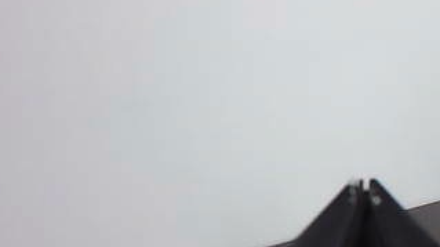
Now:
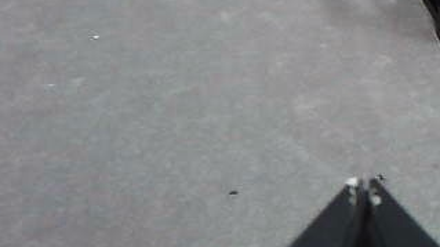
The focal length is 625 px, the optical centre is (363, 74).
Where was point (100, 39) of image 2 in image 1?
out of view
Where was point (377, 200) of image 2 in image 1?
on the gripper
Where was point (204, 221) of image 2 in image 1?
out of view
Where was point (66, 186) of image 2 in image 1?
out of view
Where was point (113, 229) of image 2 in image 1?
out of view
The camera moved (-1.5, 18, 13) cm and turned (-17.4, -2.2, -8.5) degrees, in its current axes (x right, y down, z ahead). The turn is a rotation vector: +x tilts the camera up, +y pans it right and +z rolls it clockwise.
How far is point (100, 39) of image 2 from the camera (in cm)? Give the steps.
Same point in image 1: out of view, so can't triangulate
Depth ≈ 43.6 cm
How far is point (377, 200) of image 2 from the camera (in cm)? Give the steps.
Same point in image 1: it moves with the camera, so can't triangulate
Depth ≈ 11.8 cm
